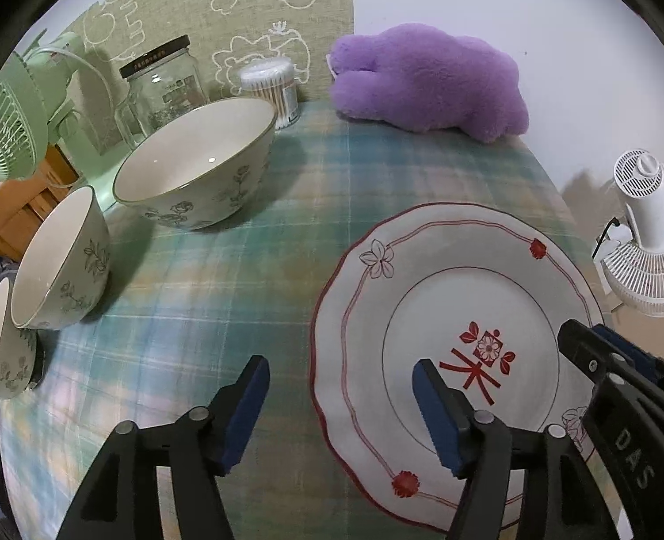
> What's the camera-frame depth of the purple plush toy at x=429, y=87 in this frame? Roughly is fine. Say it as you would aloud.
twenty-one centimetres
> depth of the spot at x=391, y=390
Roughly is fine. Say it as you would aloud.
twelve centimetres
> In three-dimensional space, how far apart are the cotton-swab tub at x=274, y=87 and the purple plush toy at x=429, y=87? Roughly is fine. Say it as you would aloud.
fifteen centimetres
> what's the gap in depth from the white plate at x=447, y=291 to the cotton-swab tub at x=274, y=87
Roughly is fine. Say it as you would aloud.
eight centimetres
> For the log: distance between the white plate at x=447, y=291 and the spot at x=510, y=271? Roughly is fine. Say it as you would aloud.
five centimetres
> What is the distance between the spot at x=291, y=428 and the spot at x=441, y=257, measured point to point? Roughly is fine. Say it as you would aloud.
thirteen centimetres
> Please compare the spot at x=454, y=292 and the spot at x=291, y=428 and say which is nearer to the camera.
the spot at x=291, y=428
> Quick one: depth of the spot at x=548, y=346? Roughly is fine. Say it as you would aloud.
twelve centimetres
